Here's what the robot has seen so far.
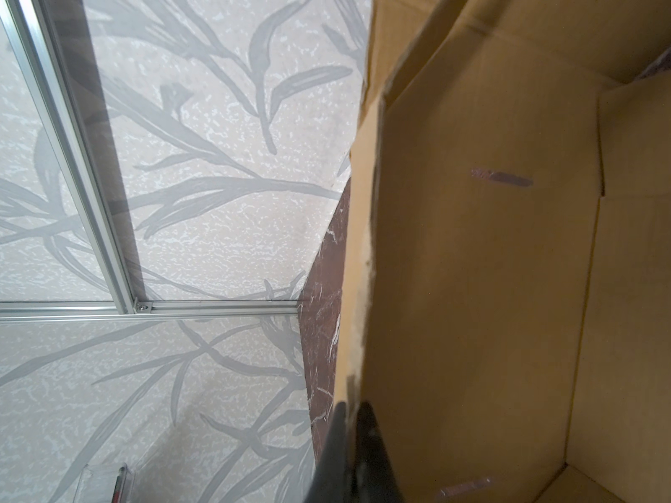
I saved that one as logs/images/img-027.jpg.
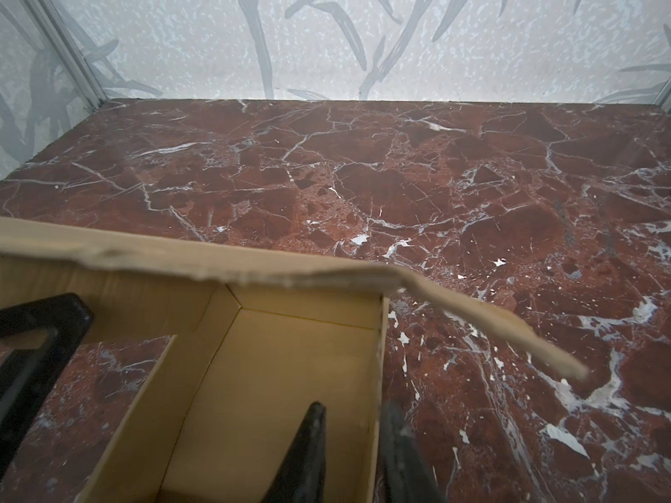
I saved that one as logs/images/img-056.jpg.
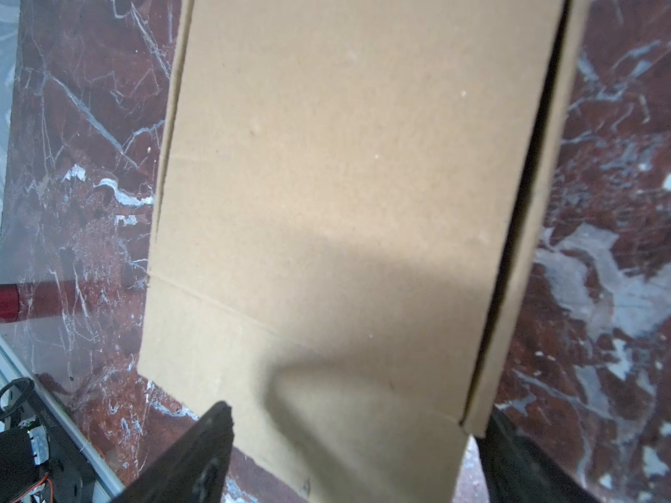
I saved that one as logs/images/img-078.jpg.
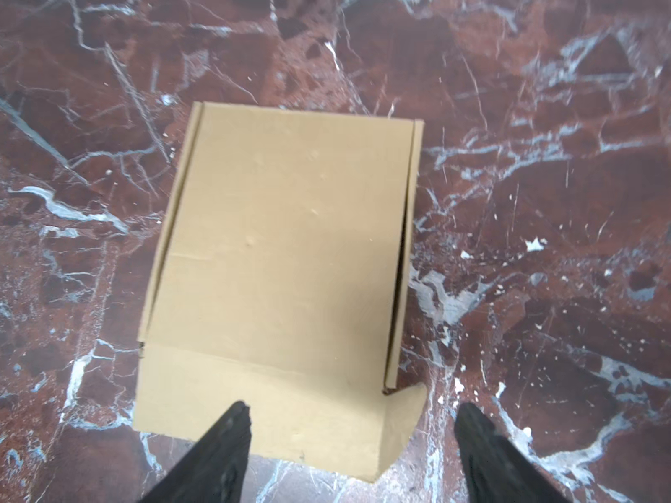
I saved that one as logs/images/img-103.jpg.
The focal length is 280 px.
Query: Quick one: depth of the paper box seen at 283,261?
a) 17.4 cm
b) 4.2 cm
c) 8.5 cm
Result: a
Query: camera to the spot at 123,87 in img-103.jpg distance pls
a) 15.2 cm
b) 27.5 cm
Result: b
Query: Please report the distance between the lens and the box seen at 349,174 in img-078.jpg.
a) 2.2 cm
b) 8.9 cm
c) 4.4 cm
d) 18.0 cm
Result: b
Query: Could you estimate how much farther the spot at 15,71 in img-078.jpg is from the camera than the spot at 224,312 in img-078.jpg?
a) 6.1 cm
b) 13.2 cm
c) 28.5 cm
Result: c
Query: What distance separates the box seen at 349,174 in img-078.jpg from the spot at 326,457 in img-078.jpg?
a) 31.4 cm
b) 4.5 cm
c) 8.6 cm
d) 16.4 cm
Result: c
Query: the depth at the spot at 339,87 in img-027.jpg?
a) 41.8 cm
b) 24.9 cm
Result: a
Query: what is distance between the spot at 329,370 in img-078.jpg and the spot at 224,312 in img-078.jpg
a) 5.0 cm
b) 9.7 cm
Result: a
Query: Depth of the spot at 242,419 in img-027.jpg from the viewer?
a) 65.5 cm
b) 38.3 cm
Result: a
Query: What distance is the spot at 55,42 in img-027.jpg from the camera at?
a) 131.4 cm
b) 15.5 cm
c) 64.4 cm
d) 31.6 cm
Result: d
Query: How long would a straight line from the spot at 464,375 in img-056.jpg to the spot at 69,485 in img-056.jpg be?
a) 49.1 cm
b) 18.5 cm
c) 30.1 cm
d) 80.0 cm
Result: c
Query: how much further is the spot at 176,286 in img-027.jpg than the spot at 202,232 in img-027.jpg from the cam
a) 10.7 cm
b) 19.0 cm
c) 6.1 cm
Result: a
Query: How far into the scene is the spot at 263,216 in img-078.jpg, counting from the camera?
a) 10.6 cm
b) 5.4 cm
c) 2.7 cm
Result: a
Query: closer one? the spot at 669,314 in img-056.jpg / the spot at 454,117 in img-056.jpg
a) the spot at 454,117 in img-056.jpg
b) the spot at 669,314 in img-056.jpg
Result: b
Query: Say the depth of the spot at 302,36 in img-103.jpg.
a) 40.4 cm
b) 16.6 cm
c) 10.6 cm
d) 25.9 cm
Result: d
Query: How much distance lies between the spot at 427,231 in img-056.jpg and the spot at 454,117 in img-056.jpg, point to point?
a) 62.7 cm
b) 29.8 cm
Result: b
